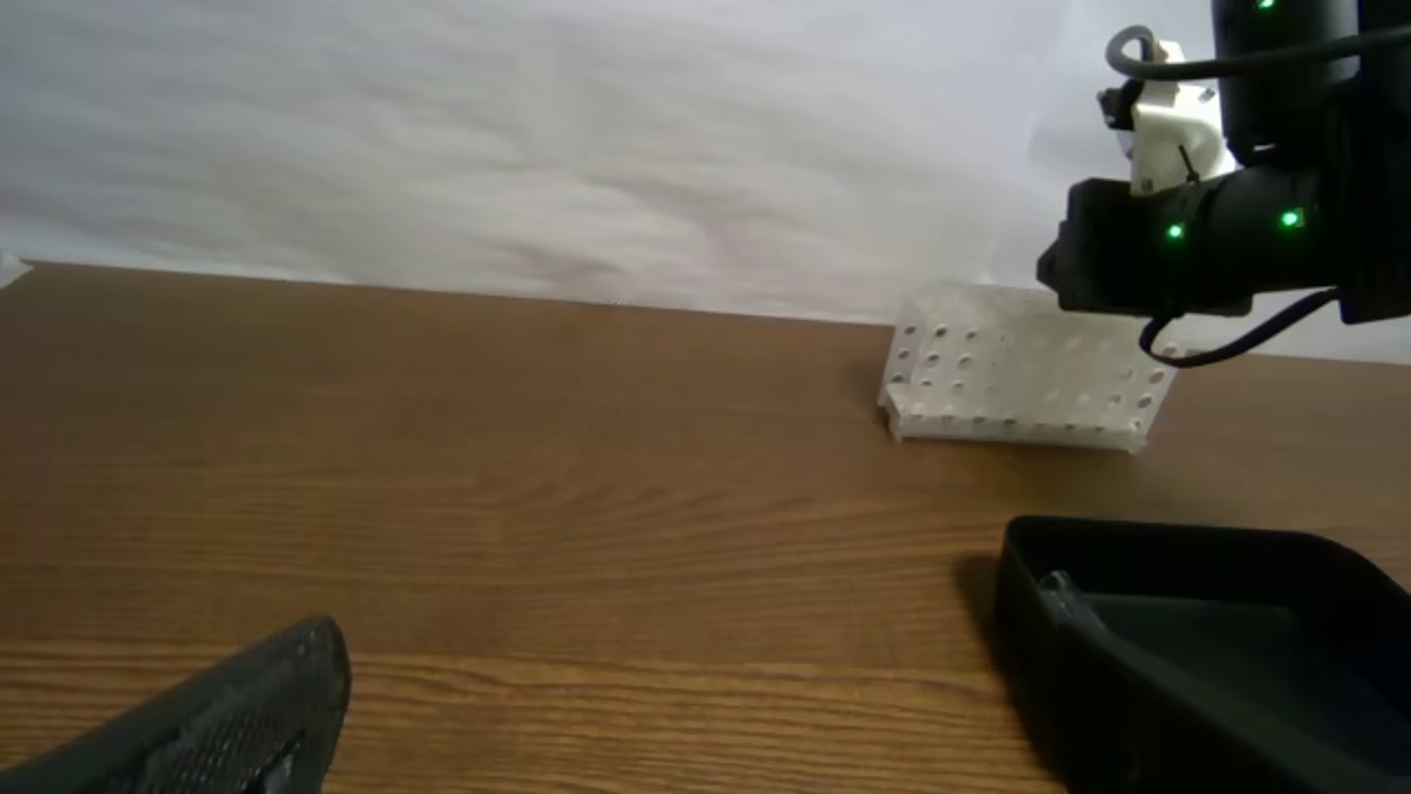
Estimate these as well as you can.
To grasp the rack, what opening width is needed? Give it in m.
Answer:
approx. 0.103 metres
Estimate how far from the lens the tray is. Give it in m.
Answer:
approx. 0.340 metres
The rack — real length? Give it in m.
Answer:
approx. 0.187 metres
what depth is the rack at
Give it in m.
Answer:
approx. 0.469 metres
